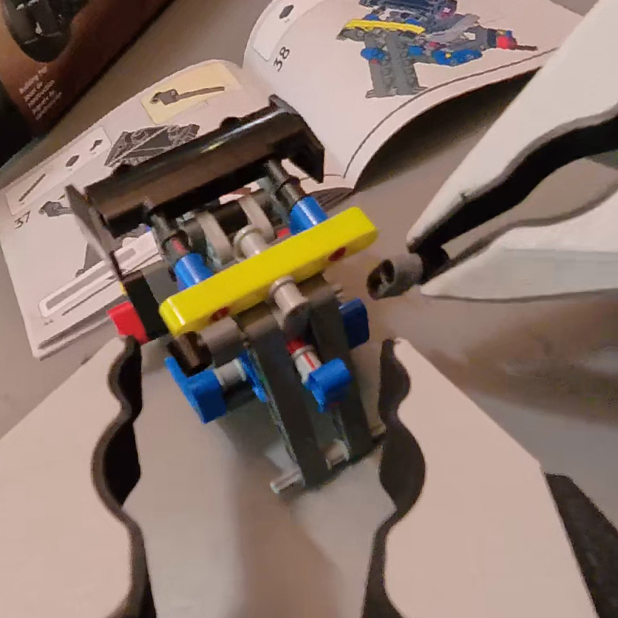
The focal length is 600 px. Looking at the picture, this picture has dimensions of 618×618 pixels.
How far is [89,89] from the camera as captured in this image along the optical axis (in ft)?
1.052

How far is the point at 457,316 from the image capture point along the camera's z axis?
0.200 m

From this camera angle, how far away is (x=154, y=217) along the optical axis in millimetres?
149

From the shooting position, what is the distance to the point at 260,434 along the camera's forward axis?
0.603ft

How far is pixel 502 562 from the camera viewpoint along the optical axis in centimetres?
7.6

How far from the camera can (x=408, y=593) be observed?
0.070 meters
